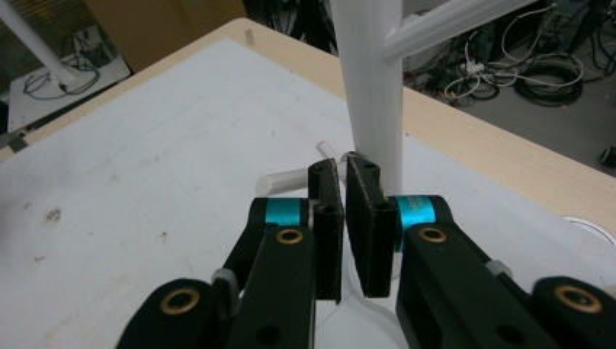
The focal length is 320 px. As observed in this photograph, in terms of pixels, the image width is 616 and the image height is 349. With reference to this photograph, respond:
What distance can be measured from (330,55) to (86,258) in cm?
39.3

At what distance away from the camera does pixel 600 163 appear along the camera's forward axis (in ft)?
3.687

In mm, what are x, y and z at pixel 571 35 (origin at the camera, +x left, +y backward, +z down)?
(-1322, -1570, -693)

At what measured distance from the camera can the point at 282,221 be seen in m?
0.084

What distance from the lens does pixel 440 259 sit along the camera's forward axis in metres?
0.061

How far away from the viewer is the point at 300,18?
1321mm

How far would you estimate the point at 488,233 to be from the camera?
9.42 inches

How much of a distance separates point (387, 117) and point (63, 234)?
371 mm

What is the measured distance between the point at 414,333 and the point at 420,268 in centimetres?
1.7

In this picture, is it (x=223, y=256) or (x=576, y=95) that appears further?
(x=576, y=95)

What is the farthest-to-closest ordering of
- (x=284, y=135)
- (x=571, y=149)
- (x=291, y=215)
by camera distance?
(x=571, y=149) → (x=284, y=135) → (x=291, y=215)

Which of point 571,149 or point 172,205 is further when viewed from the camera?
point 571,149

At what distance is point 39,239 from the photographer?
33.2 centimetres

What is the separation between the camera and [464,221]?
24.8 cm

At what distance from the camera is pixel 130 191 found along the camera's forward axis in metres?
0.352

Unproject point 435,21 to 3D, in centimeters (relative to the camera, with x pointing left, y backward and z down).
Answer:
(-3.1, -7.6, -3.7)

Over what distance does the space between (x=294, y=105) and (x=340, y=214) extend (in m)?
0.323

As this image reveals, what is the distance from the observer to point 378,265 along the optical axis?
0.267ft

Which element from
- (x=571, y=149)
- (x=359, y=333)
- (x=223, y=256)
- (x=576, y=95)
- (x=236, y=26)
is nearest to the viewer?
(x=359, y=333)

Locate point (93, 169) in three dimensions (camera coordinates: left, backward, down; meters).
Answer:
(0.266, -0.391, -0.006)

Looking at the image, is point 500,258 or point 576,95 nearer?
point 500,258

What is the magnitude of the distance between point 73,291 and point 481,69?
67.75 inches

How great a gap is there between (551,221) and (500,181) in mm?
54
